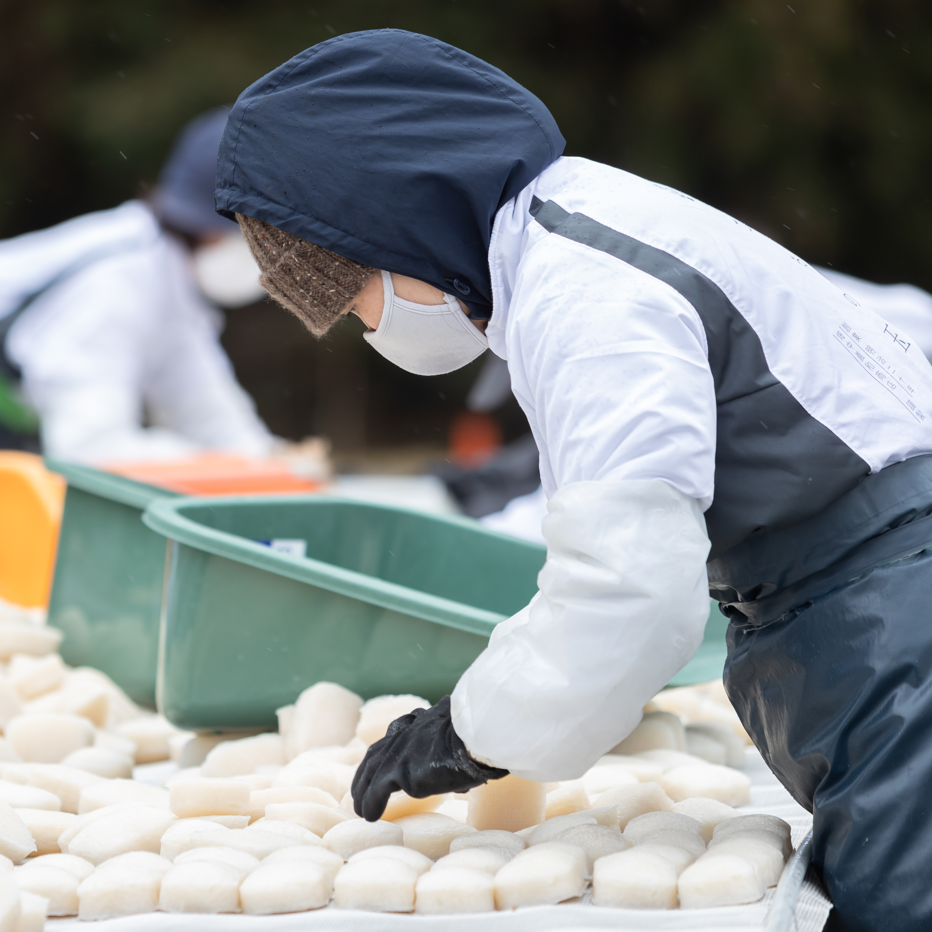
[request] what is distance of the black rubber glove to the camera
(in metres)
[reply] 1.70 meters
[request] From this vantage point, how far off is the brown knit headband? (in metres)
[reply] 1.76 meters
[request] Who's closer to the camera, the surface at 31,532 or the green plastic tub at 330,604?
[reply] The green plastic tub at 330,604
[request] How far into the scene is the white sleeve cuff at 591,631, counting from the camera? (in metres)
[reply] 1.57 meters
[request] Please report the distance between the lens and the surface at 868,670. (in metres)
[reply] 1.65 meters
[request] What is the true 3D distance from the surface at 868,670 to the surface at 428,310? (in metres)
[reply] 0.45 meters
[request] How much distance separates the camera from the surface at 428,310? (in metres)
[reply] 1.74 meters
